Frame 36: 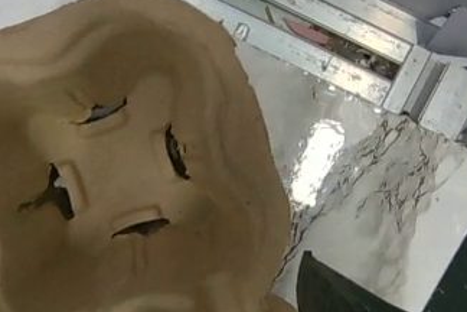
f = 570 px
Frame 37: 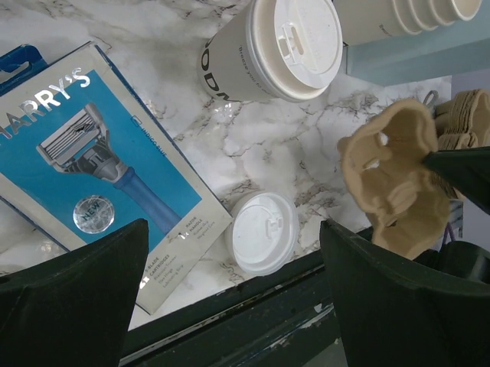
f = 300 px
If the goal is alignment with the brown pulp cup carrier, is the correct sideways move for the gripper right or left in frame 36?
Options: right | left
left

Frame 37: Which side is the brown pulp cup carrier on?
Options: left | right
right

